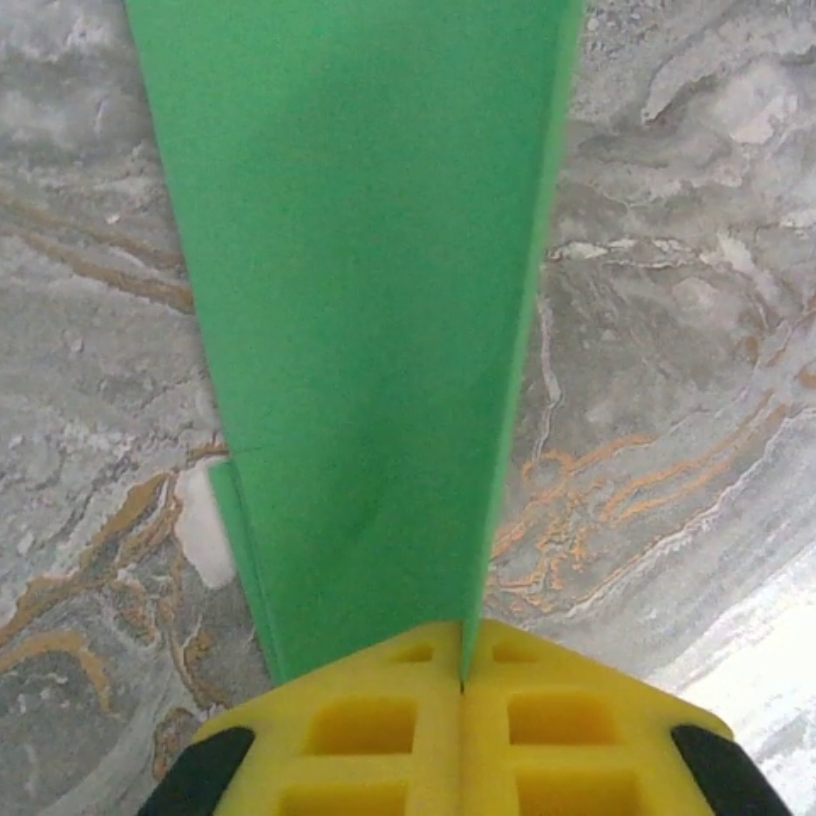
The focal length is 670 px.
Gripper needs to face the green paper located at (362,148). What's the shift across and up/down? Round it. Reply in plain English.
The alignment correction needed for the green paper in the gripper frame is 2cm left and 6cm up.

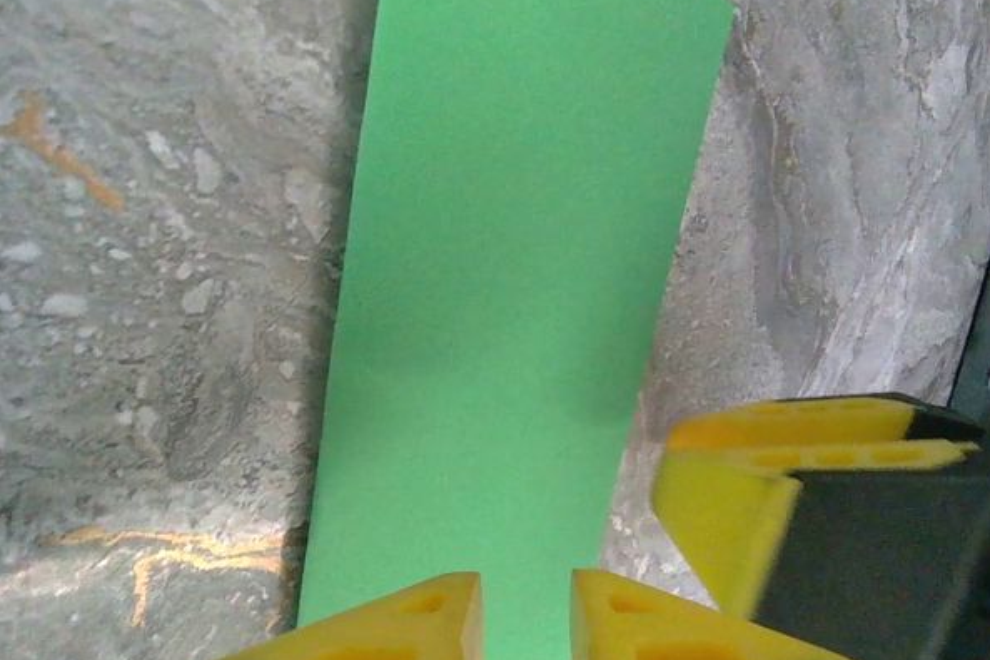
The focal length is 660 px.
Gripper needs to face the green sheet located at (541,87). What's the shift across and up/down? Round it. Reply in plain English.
The alignment correction needed for the green sheet in the gripper frame is 0cm right and 7cm up.

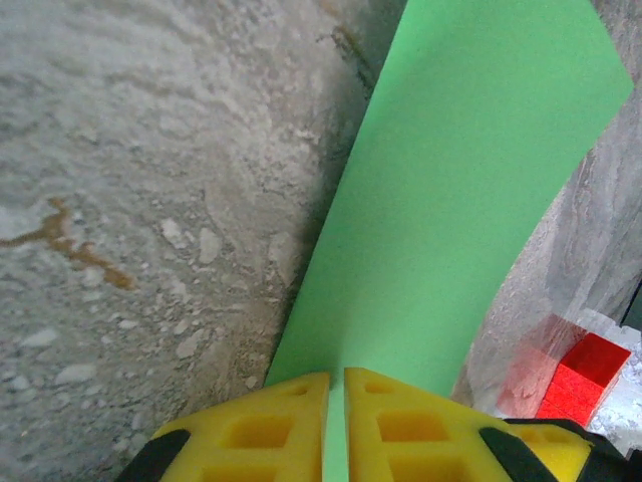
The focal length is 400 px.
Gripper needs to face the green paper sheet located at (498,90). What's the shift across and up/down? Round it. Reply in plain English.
The alignment correction needed for the green paper sheet in the gripper frame is 4cm right and 6cm up.

